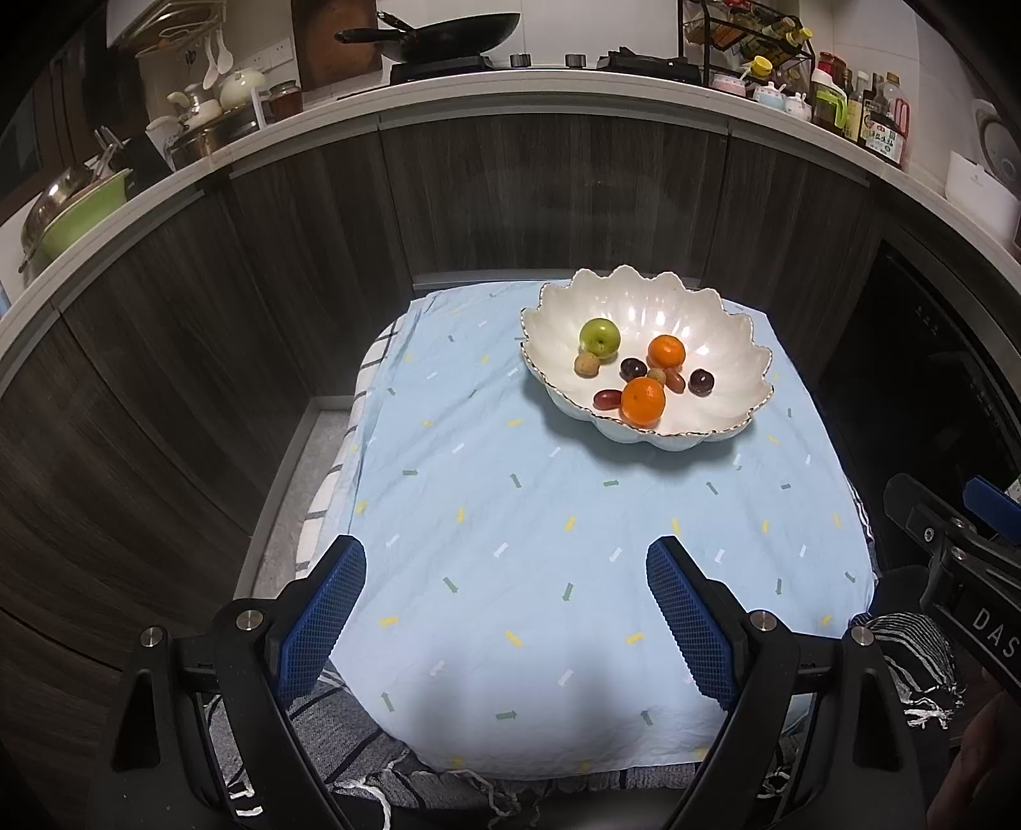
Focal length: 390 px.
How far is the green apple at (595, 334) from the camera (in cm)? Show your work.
Physical size ≈ 4.8 cm
Opposite edges: (583, 326), (618, 348)
Apparent size = √((618 − 583)² + (348 − 326)²) = 41 px
Depth = focal length × physical size / apparent size = 390 × 4.8 / 41 = 45.7 cm
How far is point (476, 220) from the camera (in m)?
0.633
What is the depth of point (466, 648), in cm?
27.0
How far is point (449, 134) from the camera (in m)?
0.502
